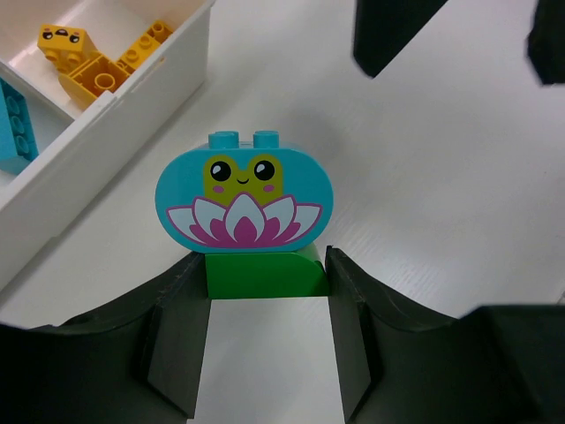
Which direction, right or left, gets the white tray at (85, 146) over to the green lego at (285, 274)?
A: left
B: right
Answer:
B
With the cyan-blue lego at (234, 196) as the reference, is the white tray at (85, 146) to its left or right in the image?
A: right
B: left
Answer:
B
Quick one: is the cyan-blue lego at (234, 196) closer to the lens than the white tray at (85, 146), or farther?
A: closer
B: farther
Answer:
A
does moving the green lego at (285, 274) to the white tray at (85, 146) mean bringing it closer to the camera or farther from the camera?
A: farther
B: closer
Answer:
A
